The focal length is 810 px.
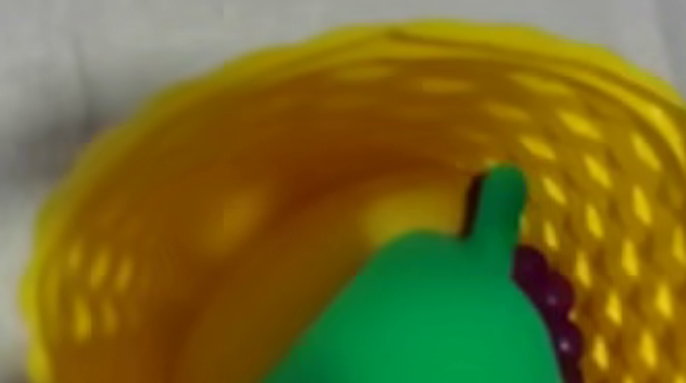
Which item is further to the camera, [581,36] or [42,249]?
[581,36]

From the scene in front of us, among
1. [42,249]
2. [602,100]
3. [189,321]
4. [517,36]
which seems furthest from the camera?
[189,321]

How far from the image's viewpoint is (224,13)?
0.953ft

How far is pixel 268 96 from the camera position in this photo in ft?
0.624

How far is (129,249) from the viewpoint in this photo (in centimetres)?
19.3

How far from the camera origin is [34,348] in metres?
0.154

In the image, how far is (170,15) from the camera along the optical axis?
0.287 m

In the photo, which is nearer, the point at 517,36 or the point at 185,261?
the point at 517,36

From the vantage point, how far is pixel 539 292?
24.0 cm

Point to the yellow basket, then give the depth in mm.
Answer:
(98, 323), 183 mm

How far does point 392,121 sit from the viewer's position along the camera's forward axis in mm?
235

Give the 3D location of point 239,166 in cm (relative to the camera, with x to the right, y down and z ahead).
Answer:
(-2.9, -0.7, 22.3)

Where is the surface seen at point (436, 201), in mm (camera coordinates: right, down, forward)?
(29, 3, 248)

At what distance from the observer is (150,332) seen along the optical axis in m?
0.212

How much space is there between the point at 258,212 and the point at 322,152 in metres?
0.026

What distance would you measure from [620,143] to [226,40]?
144 mm

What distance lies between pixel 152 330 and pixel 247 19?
128 mm

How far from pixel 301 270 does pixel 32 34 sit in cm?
13.7
